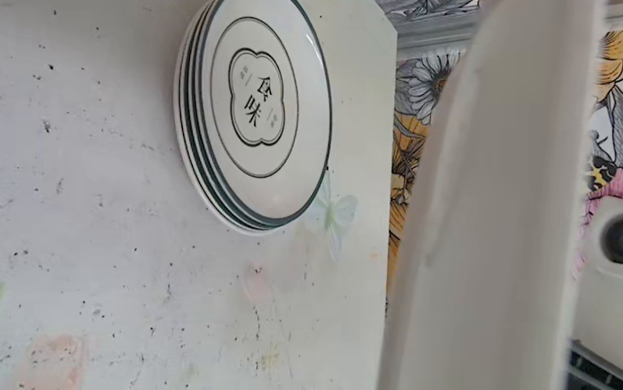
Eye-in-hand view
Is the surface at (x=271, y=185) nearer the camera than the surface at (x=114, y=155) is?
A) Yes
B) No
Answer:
B
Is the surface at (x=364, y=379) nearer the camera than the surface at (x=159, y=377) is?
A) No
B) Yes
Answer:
A
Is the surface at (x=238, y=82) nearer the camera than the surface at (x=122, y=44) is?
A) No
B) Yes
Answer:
A
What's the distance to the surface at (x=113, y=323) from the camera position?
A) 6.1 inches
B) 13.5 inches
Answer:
B
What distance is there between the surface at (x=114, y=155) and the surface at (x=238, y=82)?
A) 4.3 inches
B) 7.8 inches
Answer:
A
